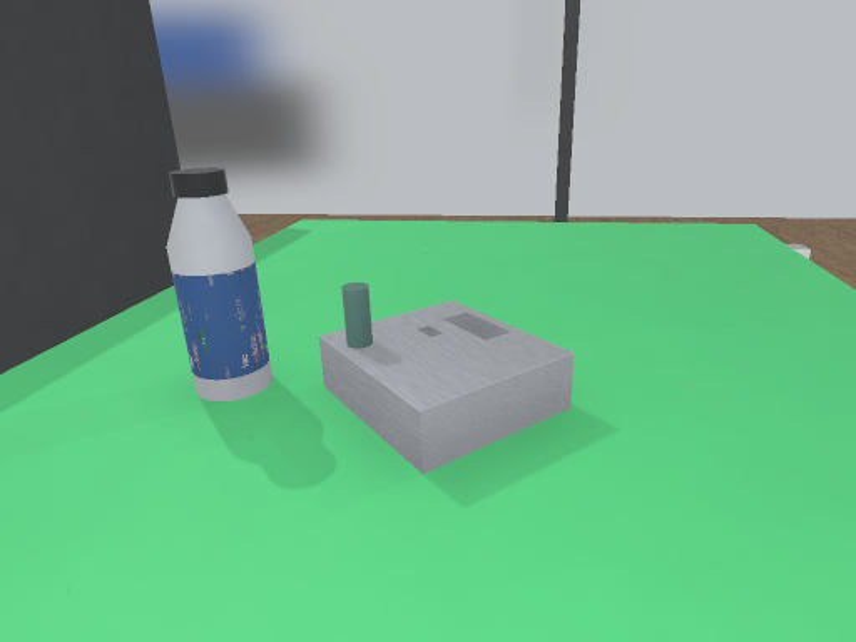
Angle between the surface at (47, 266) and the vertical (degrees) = 0
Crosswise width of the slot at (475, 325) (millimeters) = 20
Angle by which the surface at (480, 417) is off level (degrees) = 90
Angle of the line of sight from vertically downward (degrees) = 68
